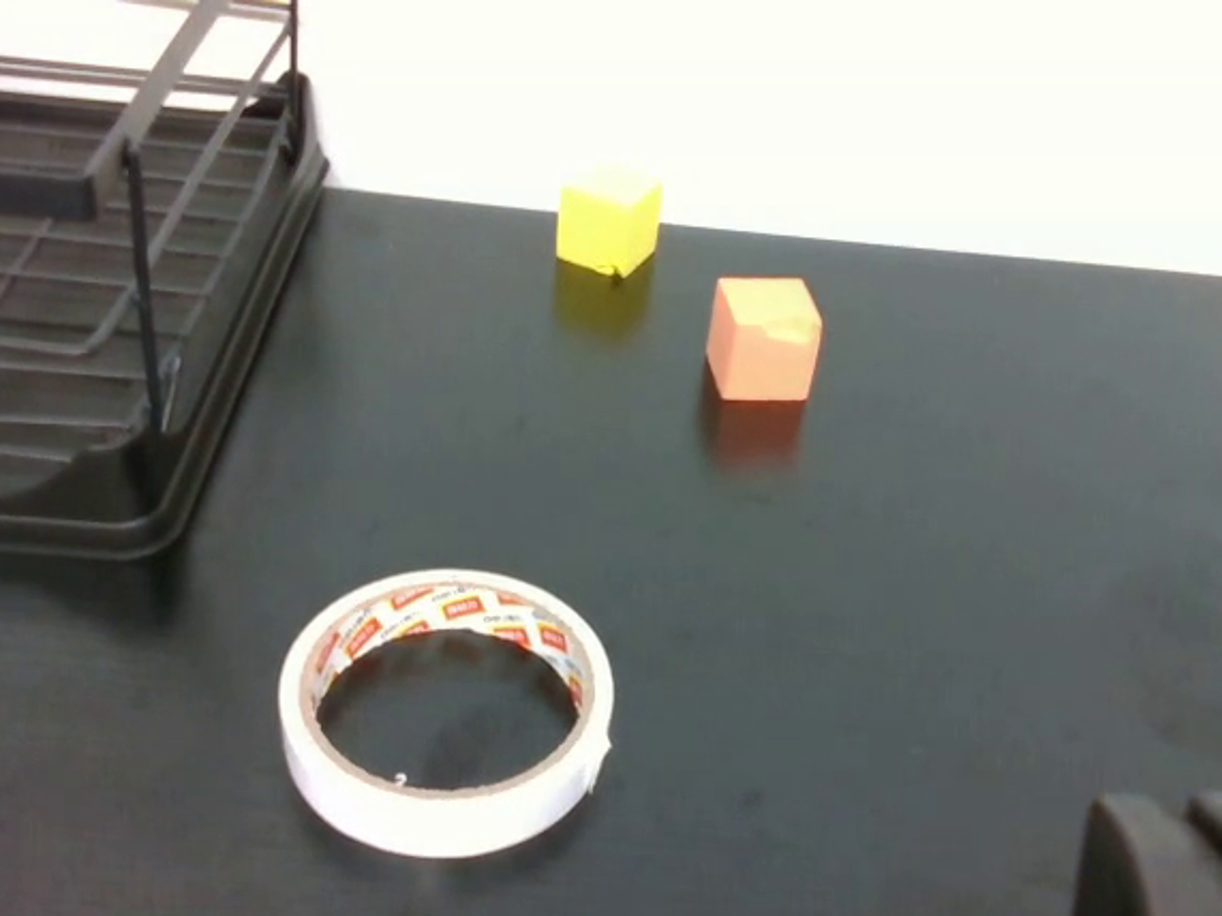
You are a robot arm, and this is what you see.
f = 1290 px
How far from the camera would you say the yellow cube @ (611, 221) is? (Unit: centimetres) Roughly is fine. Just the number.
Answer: 59
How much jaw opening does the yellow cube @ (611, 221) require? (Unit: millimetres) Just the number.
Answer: 47
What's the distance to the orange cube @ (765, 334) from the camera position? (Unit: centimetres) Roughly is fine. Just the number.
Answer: 53
